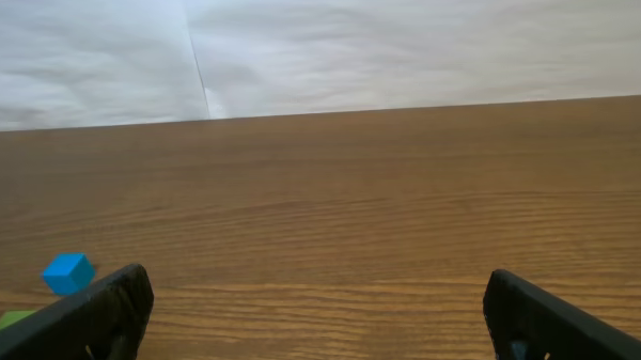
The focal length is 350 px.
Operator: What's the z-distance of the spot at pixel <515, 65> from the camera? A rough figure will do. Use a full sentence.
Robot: The image puts the spot at pixel <515, 65> at a depth of 57 centimeters.
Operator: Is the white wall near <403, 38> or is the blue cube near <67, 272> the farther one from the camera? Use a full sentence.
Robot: Checking the white wall near <403, 38> against the blue cube near <67, 272>, the farther from the camera turns out to be the white wall.
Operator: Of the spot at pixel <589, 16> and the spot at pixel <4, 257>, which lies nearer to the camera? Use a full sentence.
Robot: Looking at the spot at pixel <589, 16> and the spot at pixel <4, 257>, what sits nearer the lens is the spot at pixel <4, 257>.
